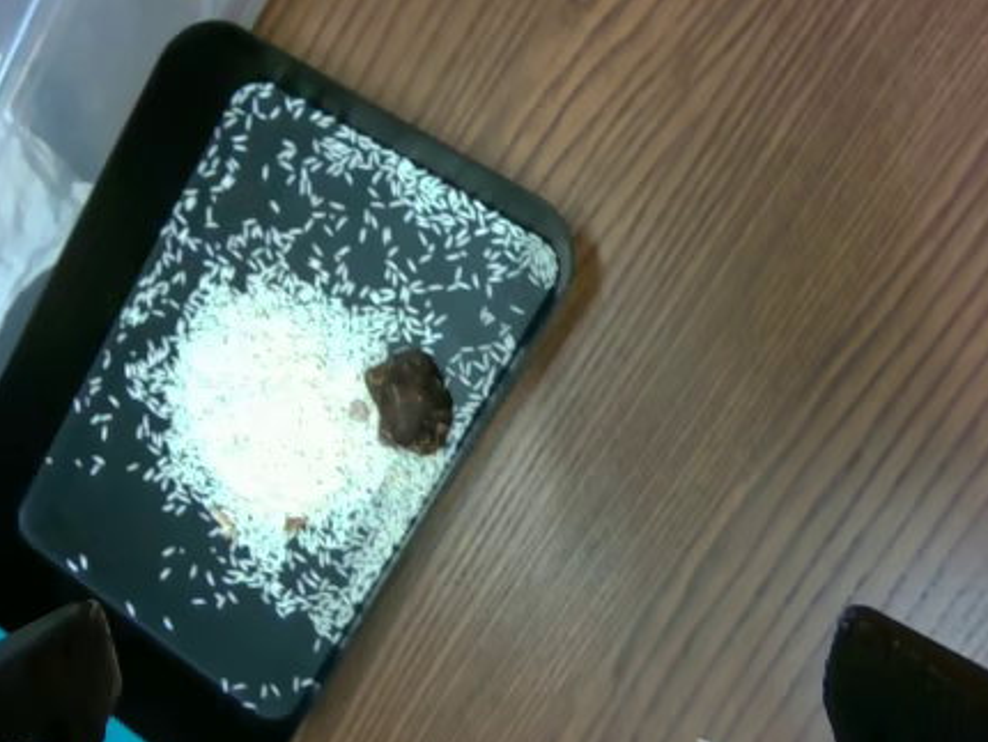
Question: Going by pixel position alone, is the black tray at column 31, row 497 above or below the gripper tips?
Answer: Above

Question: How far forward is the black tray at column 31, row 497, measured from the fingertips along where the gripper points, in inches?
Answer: 8.9 in

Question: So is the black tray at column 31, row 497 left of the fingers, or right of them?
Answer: Left

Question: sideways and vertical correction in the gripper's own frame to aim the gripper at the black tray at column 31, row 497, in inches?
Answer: Left by 8.4 in and down by 5.2 in

